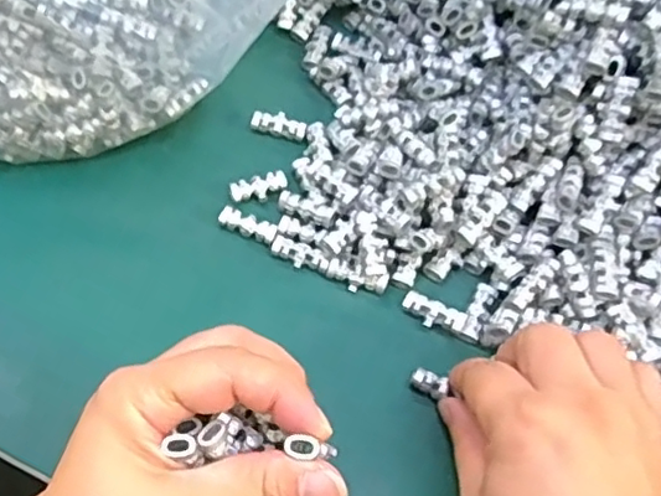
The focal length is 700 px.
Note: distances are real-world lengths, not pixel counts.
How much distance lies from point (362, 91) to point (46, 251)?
195 millimetres

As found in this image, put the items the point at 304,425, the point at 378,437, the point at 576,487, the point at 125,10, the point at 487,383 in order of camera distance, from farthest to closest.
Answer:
1. the point at 125,10
2. the point at 378,437
3. the point at 487,383
4. the point at 576,487
5. the point at 304,425

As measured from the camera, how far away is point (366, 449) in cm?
31.4

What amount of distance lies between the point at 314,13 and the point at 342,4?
18mm

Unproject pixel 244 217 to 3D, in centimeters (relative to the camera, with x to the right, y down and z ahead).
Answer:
(-4.4, -1.5, 35.7)

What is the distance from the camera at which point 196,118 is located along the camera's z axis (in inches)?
15.47

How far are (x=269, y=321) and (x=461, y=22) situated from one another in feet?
0.63

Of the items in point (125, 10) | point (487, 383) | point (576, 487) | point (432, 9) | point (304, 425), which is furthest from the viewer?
point (432, 9)

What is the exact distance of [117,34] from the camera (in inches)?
14.29

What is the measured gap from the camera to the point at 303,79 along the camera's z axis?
413 mm

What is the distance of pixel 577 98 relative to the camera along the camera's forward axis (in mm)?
365

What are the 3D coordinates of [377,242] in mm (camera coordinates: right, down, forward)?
(21, -2, 344)

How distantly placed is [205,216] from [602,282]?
19.1 centimetres

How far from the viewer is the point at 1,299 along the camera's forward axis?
323 mm

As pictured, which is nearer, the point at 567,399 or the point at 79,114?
the point at 567,399

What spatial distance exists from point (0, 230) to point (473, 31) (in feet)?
0.89

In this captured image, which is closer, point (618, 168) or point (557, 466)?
point (557, 466)

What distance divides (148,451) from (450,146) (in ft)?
0.74

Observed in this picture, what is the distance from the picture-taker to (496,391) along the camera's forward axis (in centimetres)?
27.6

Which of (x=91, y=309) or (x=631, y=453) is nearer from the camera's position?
(x=631, y=453)

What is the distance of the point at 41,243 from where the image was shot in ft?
1.12

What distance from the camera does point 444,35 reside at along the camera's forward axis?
1.345 feet

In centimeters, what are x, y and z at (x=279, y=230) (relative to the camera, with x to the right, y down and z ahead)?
(-2.7, -0.9, 35.6)
